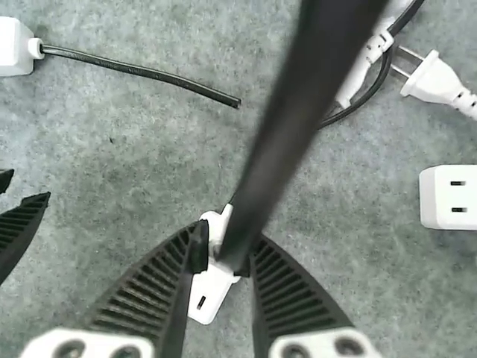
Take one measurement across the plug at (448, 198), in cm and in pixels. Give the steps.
Actual size ≈ 2.9 cm
Opposite edges: (448, 165), (448, 229)
Size in pixels = 229 - 165 = 64 px
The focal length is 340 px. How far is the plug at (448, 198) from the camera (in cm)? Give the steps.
Depth = focal length · actual size / size in pixels = 340 · 2.9 / 64 = 15.4 cm
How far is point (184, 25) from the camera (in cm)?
19.5
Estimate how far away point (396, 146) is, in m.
0.174
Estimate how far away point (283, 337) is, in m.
0.079
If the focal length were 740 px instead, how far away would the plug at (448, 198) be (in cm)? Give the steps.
Depth = focal length · actual size / size in pixels = 740 · 2.9 / 64 = 33.5 cm
